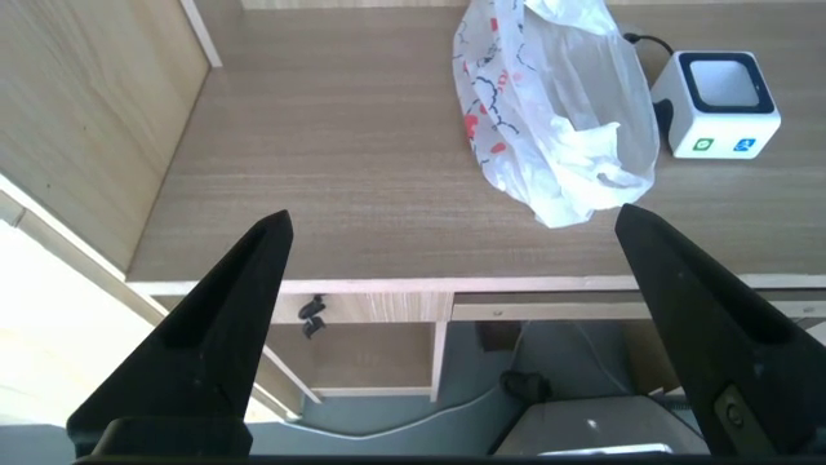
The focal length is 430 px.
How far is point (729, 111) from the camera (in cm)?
45.3
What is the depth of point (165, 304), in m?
0.475
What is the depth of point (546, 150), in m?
0.373
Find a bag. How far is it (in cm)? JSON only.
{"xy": [595, 134], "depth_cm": 34.0}
